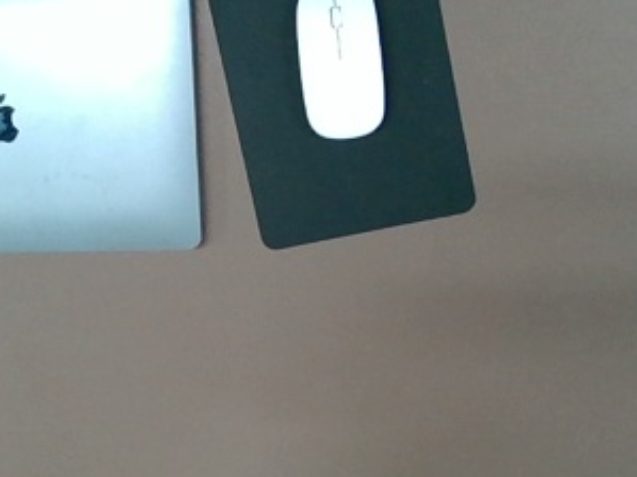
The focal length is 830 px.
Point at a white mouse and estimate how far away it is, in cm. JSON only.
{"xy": [335, 13], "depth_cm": 57.8}
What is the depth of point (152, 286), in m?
0.645
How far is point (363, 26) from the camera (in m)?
0.579
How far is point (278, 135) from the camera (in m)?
0.618
